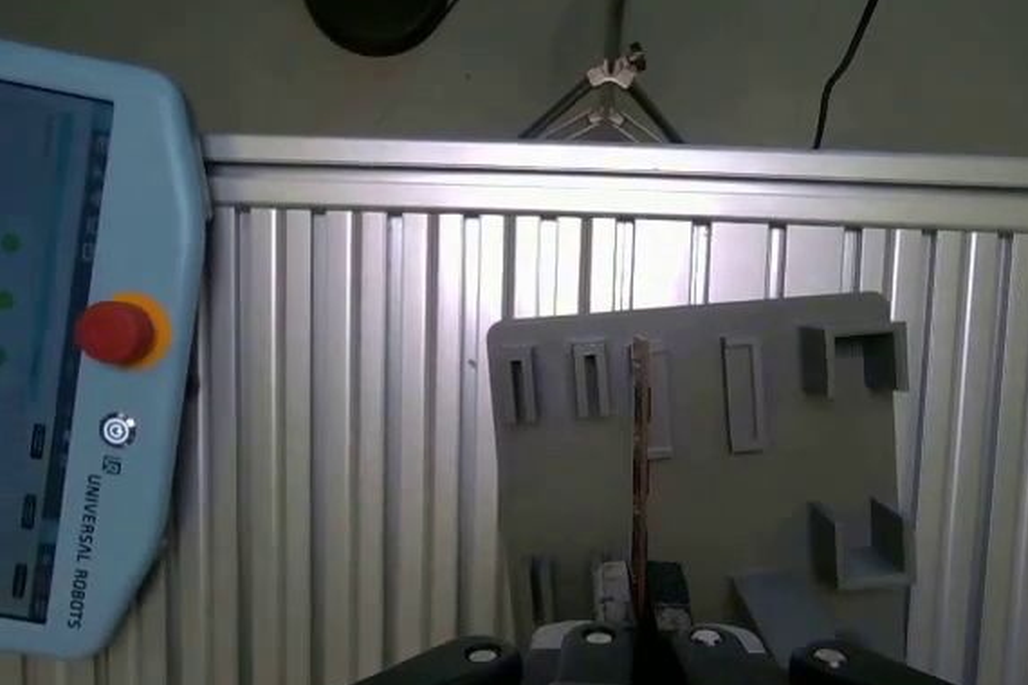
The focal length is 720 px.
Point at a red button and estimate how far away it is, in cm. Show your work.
Pixel: (116, 330)
Opposite edges: (115, 301), (115, 365)
Span in the image = 365 - 301 = 64 px
Real span ~ 2.9 cm
Depth = focal length * real span / span in the image = 720 * 2.9 / 64 = 32.6 cm
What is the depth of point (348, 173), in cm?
37.0
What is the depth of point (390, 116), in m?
1.148
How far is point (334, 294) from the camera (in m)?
0.370
